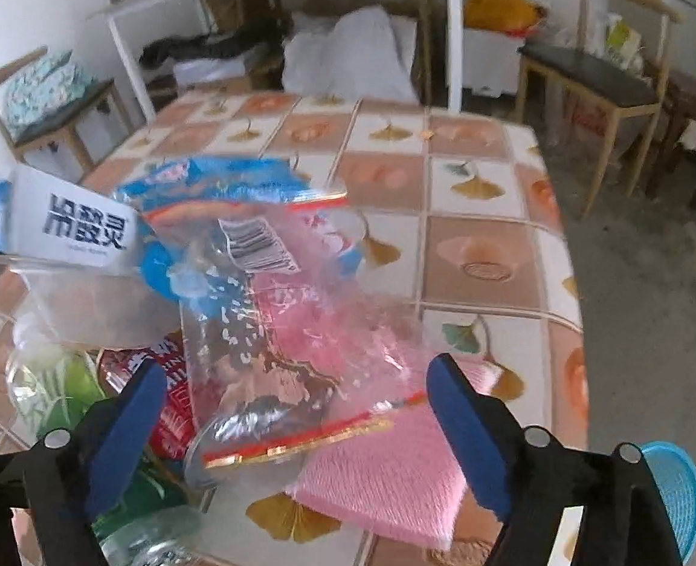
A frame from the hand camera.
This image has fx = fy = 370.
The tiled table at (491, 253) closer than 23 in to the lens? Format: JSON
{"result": true}

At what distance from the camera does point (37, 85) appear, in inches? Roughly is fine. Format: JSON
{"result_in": 37}

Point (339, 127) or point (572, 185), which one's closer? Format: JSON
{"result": "point (339, 127)"}

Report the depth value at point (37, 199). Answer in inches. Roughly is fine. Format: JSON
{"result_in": 4}

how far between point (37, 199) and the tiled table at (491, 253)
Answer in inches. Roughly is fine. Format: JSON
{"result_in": 12}

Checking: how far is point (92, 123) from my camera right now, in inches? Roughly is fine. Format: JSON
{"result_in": 50}

